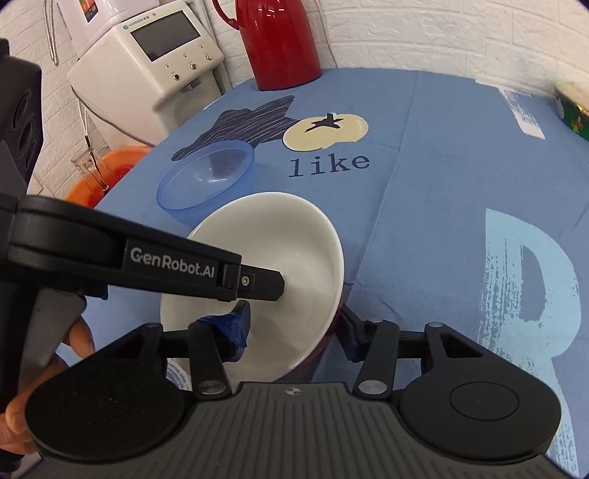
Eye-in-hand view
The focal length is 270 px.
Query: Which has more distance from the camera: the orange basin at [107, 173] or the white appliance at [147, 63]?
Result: the orange basin
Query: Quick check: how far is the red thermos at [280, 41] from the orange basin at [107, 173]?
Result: 22.2 inches
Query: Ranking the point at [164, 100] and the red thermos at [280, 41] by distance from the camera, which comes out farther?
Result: the point at [164, 100]
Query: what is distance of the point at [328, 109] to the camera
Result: 14.2 inches
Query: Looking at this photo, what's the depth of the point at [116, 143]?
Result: 27.3 inches
